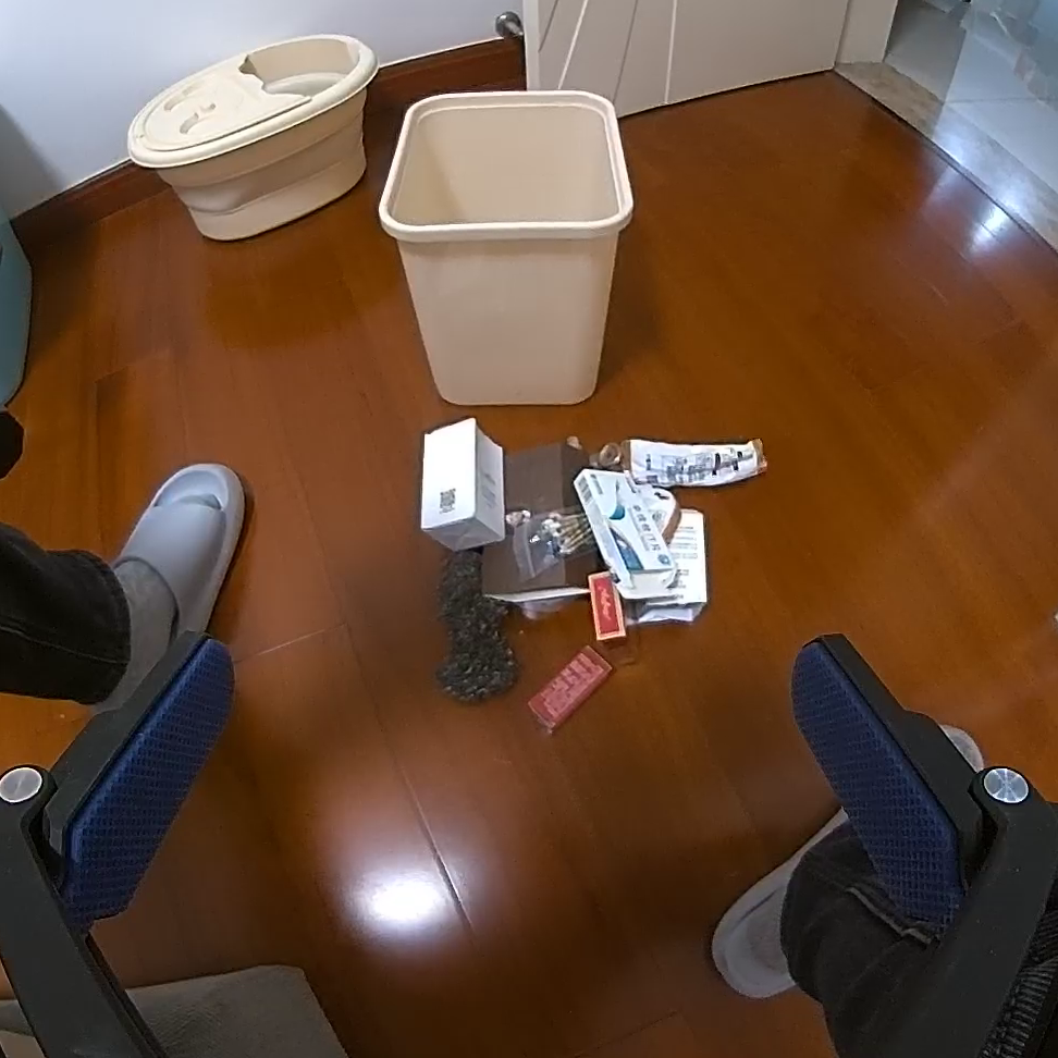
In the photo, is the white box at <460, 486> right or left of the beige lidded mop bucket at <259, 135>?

right

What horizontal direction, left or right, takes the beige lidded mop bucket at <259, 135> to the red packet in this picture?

right

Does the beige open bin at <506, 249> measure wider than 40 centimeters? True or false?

false

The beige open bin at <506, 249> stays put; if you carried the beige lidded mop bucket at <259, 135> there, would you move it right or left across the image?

right

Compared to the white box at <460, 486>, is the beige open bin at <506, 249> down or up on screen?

up

